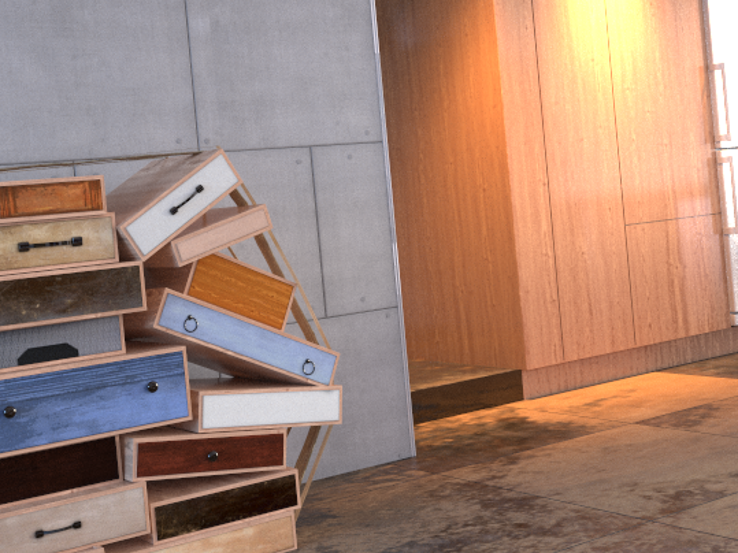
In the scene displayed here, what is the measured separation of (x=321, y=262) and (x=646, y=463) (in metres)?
1.49

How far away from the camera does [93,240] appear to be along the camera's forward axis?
3549 millimetres

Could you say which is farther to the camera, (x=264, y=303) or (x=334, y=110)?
(x=334, y=110)

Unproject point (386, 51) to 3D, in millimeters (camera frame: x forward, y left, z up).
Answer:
(6837, -100, 1281)

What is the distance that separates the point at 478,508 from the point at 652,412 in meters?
1.68

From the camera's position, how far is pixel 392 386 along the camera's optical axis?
5.10 meters

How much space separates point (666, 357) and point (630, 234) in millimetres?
763

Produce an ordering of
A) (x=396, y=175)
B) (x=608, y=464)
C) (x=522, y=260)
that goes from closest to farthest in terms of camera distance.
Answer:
(x=608, y=464)
(x=522, y=260)
(x=396, y=175)

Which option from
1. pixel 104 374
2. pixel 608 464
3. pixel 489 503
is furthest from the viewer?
pixel 608 464

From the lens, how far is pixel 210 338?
3.79m

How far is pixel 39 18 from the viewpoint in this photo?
13.9ft

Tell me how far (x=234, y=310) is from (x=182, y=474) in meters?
0.54

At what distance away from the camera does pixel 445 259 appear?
6.62m

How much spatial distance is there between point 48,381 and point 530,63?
11.5 ft

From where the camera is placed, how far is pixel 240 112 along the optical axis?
4680mm

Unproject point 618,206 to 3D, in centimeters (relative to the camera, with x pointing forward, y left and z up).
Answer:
(656, -135, 38)

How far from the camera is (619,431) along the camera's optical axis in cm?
527

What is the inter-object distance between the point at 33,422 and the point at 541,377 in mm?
3395

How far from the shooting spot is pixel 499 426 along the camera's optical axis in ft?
18.5

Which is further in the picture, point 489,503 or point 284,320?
point 489,503

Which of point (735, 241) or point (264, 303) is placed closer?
point (264, 303)

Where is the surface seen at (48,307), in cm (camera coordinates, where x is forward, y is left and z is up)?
(344, 91, -9)

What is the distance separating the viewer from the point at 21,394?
344 cm
